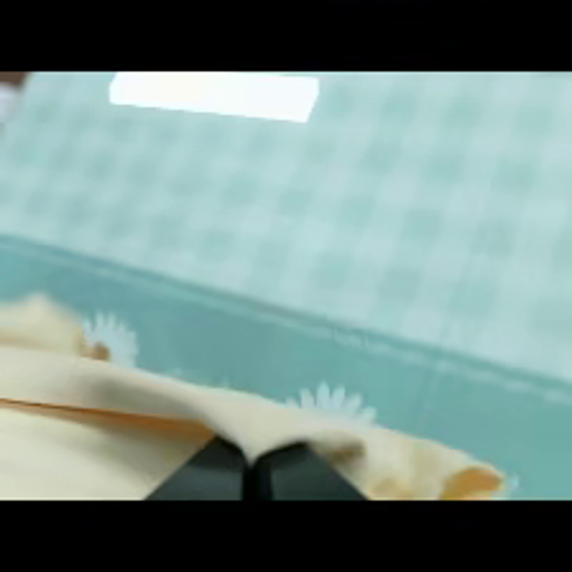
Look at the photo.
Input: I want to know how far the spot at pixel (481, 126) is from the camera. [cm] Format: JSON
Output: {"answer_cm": 64.1}
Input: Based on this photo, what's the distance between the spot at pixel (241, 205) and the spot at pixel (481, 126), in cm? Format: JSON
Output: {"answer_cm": 27.8}
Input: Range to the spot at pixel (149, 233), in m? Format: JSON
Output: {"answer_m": 0.717}
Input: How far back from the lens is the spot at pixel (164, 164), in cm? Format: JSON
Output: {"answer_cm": 73.8}
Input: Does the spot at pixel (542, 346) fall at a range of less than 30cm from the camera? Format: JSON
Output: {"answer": false}
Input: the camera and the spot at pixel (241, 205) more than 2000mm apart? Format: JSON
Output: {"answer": false}
